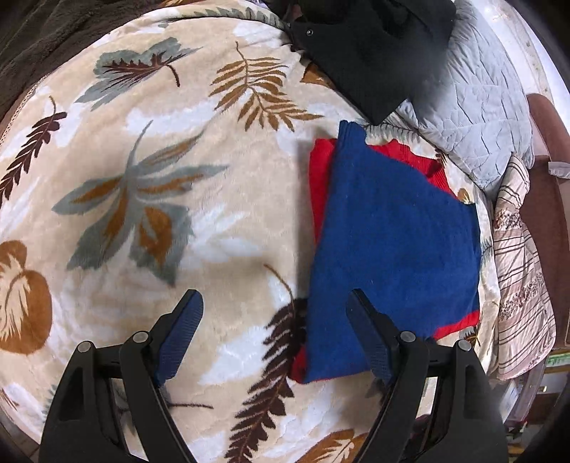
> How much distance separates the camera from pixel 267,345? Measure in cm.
I'd estimate 15.5 cm.
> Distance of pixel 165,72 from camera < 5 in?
no
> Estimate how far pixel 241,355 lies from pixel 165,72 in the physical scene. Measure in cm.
That's roughly 29.0 cm.
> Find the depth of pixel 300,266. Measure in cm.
Roughly 19.0 cm.
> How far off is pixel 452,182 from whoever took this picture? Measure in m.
About 0.341 m from the camera.
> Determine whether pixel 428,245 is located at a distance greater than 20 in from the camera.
no
